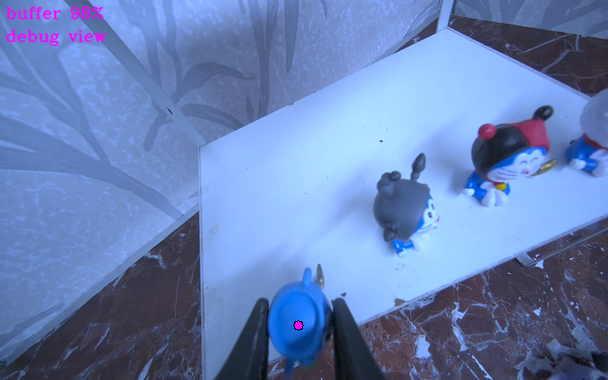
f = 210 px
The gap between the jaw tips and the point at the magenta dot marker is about 9 mm.
